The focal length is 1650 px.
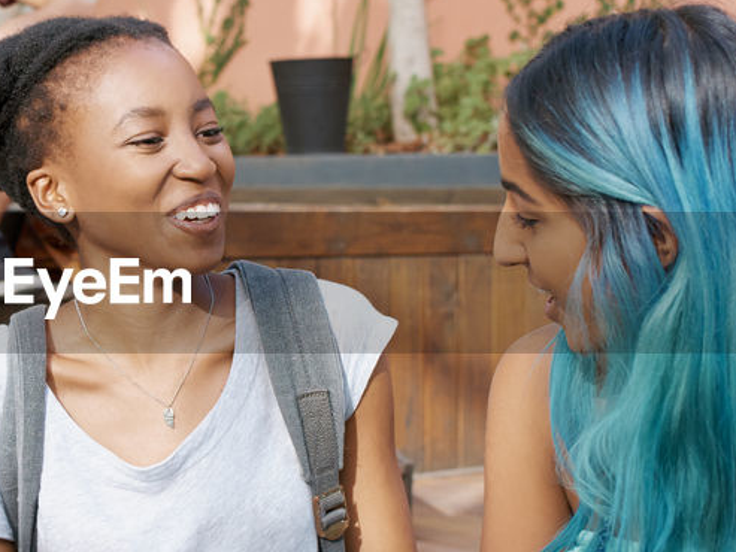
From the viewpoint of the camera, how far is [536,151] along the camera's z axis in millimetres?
1233

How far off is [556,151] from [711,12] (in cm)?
16

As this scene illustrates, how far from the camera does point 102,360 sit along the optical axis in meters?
1.63

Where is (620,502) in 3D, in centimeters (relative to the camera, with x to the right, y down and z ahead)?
(18, 16, 121)

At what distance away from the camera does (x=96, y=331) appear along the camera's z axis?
5.41 feet

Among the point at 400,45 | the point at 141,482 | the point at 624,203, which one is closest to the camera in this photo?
the point at 624,203

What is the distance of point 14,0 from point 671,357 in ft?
9.84

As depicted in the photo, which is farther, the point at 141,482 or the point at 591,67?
the point at 141,482

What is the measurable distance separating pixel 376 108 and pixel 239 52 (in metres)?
1.46

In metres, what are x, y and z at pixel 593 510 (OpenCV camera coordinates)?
(0.17, 0.18, 1.25)

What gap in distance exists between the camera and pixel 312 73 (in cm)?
616

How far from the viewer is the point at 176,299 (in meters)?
1.66

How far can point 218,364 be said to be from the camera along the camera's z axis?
5.33 ft

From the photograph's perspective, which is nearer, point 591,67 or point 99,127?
point 591,67

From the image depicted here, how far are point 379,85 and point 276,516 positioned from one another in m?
5.51

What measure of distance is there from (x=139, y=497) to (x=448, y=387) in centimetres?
302

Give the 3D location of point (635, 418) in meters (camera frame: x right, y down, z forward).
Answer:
(0.19, 0.10, 1.19)

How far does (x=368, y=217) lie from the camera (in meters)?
4.29

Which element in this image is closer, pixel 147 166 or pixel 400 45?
pixel 147 166

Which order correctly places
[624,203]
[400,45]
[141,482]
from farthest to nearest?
[400,45] > [141,482] > [624,203]

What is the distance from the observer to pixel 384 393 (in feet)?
5.22

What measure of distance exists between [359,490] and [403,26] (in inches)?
190

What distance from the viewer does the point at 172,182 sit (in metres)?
1.57
